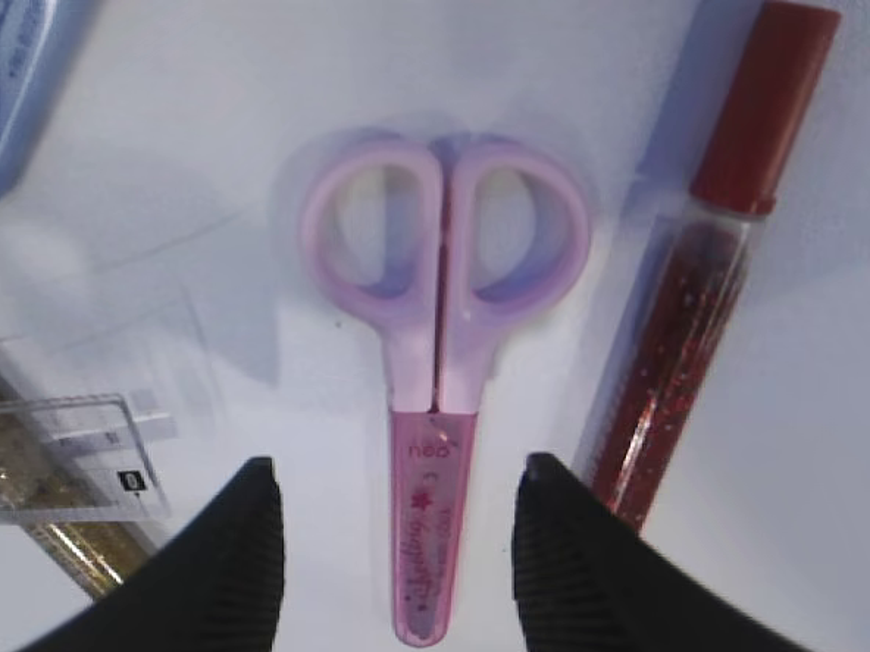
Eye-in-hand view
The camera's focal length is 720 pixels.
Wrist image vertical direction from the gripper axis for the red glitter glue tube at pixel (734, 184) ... Up
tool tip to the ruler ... 8.1cm
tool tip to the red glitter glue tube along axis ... 1.8cm
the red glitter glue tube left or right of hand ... Right
